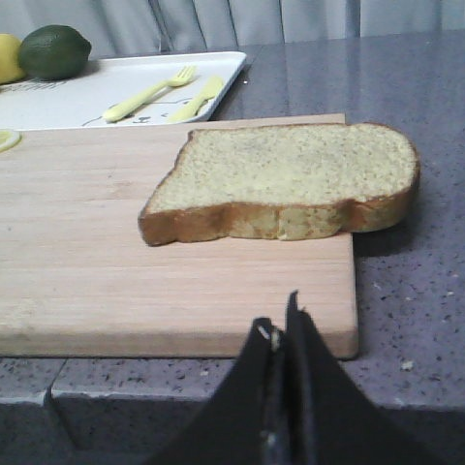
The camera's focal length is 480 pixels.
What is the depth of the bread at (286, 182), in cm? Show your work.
True size ~ 13.8 cm
Edges: (157, 187), (418, 178)
Size in the image = sqrt((418 - 157)**2 + (187 - 178)**2) = 261 px
Depth = focal length * true size / size in the image = 480 * 13.8 / 261 = 25.4 cm
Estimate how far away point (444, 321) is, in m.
0.203
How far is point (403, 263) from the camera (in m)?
0.239
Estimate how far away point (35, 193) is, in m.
0.310
